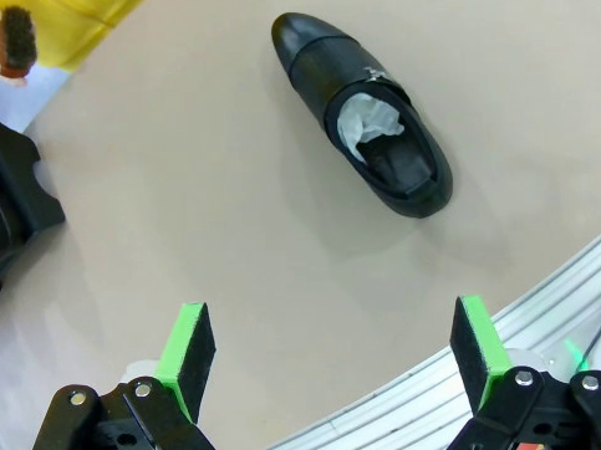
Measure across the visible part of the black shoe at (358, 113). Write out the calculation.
True span: about 7.9 cm
Opposite edges: (327, 135), (399, 86)
Span in the image = sqrt((399 - 327)^2 + (135 - 86)^2) = 87 px
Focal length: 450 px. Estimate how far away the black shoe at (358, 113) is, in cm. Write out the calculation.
Distance from the camera = focal length * true span / span in the image = 450 * 7.9 / 87 = 40.9 cm
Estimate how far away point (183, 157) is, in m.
0.537
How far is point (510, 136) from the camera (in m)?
0.437
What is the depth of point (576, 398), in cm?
8.1
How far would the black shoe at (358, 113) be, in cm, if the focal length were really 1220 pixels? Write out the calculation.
Distance from the camera = focal length * true span / span in the image = 1220 * 7.9 / 87 = 110.8 cm
